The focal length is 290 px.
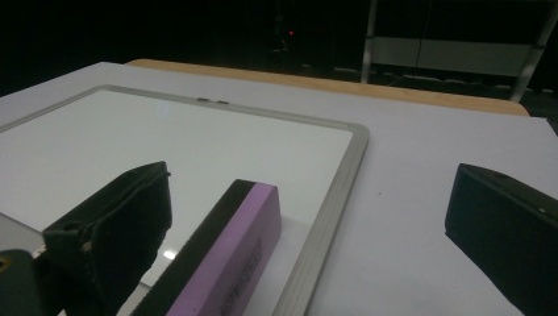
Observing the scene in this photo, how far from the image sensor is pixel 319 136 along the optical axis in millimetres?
320

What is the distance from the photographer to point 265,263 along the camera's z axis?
191mm

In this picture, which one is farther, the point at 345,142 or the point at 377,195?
the point at 345,142

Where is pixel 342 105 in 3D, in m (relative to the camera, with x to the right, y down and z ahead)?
(0.088, -0.070, 0.390)

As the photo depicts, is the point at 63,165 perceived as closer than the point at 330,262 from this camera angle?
No

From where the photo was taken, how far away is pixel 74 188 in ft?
0.889

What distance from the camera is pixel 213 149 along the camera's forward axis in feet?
1.021

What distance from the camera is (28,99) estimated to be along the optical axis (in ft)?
1.574

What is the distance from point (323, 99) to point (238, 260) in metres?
0.307

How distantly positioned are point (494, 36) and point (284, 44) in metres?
1.257

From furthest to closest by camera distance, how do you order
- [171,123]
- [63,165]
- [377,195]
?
[171,123], [63,165], [377,195]

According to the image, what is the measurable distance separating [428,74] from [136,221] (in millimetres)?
1937

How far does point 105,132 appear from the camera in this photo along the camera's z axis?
0.355 m

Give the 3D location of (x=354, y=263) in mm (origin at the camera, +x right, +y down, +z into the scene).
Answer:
(52, 73, 196)

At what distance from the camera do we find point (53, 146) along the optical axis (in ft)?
1.097

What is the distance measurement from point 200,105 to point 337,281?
29.9cm

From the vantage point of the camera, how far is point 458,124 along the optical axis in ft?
1.101
